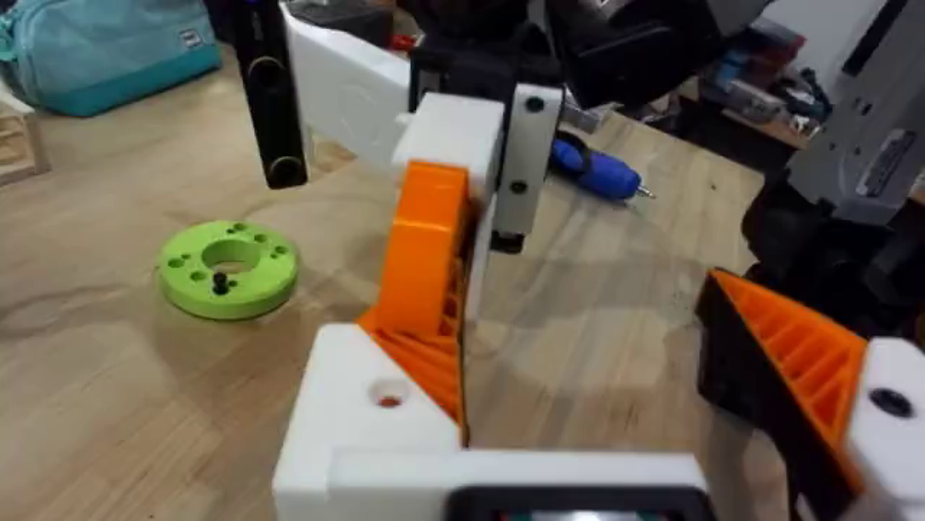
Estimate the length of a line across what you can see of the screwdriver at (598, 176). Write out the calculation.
Real size ≈ 4.5 cm
Edges: (591, 190), (610, 156)
Size in pixels = √((610 − 591)² + (190 − 156)²) = 39 px
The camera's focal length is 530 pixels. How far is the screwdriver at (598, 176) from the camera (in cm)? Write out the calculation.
Depth = focal length × real size / size in pixels = 530 × 4.5 / 39 = 61.2 cm
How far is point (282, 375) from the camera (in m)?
0.33
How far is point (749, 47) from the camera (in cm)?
162.9
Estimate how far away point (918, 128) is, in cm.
31.2
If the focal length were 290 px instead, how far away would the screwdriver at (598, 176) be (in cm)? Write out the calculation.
Depth = focal length × real size / size in pixels = 290 × 4.5 / 39 = 33.5 cm
